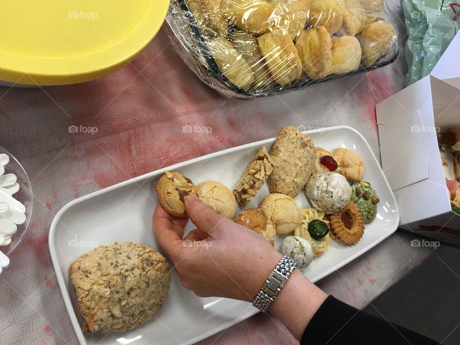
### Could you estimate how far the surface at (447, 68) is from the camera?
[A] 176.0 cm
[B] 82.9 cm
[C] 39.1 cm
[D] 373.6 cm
[B] 82.9 cm

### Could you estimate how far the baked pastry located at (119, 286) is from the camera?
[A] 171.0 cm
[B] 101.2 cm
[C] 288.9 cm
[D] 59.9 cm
[D] 59.9 cm

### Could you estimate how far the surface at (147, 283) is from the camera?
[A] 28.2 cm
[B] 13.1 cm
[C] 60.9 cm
[C] 60.9 cm

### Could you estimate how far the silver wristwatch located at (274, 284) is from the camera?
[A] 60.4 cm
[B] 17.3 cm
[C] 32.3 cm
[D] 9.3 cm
[A] 60.4 cm

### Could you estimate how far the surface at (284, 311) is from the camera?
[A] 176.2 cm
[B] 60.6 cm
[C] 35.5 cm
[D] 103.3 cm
[B] 60.6 cm

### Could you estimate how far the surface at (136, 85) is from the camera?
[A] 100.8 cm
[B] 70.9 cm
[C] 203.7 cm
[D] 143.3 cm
[B] 70.9 cm

